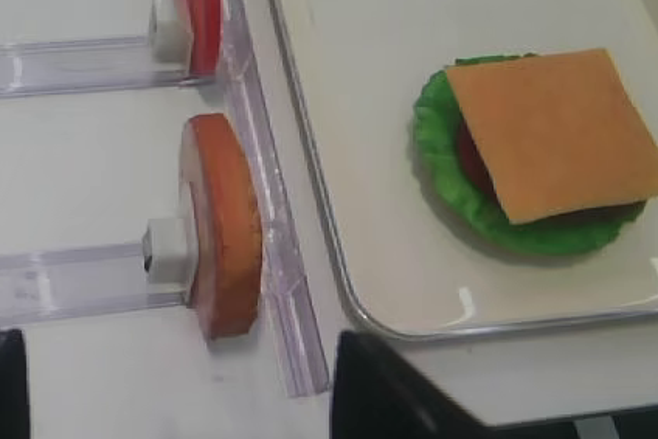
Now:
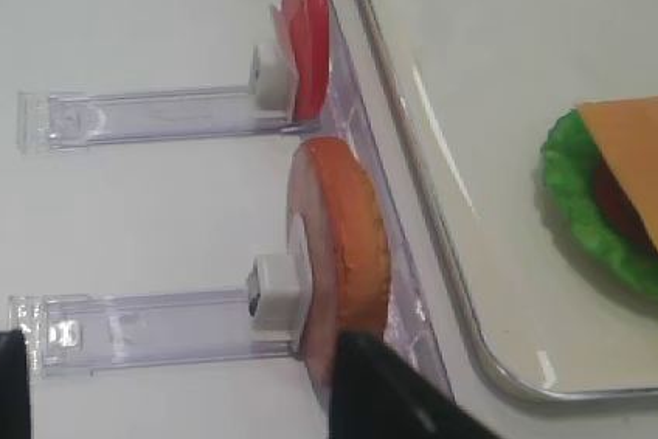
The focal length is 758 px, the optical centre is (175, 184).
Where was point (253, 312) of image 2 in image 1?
[148, 269]
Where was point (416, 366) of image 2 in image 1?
[293, 310]
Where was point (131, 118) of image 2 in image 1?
[32, 70]
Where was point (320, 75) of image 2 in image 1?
[213, 33]
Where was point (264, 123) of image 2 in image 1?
[163, 76]
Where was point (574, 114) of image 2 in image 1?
[444, 75]
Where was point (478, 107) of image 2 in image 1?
[364, 59]
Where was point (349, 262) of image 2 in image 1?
[226, 241]
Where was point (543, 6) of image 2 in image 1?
out of view
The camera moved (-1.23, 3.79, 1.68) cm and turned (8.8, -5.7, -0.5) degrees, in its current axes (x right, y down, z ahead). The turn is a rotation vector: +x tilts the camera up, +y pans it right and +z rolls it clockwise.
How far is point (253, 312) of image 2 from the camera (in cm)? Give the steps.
In image 1: (148, 269)
Lens distortion: small
Corrected for the turn = (148, 269) rotated by (-8.8, 5.7, 0.5) degrees = (223, 390)
Parallax in y = 390 - 312 = 78 px
Pixels from centre = 390 - 184 = 206 px
Depth = (focal length * move down - pixels from centre * move ahead) / parallax = (758 * 3.79 - 206 * 1.68) / 78 = (2872.82 - 346.08) / 78 = 2526.74 / 78 = 32.4 cm
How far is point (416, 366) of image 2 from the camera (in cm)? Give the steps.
In image 1: (293, 310)
Lens distortion: small
Corrected for the turn = (293, 310) rotated by (-8.8, 5.7, 0.5) degrees = (376, 439)
Parallax in y = 439 - 366 = 73 px
Pixels from centre = 439 - 184 = 255 px
Depth = (focal length * move down - pixels from centre * move ahead) / parallax = (758 * 3.79 - 255 * 1.68) / 73 = (2872.82 - 428.4) / 73 = 2444.42 / 73 = 33.5 cm
